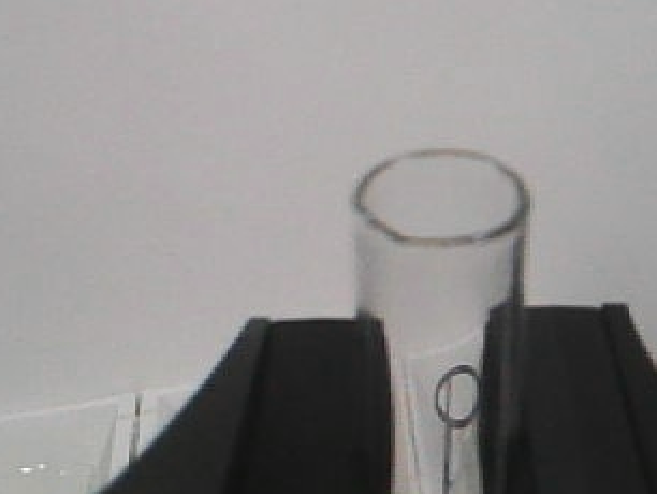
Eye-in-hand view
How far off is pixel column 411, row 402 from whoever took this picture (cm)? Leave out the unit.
11.0
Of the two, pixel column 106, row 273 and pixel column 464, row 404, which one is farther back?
pixel column 106, row 273
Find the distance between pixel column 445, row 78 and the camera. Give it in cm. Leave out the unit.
76.1
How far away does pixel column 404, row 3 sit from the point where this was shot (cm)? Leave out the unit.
73.9
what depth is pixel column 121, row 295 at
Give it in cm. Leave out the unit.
77.4
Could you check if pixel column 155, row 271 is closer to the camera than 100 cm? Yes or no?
Yes
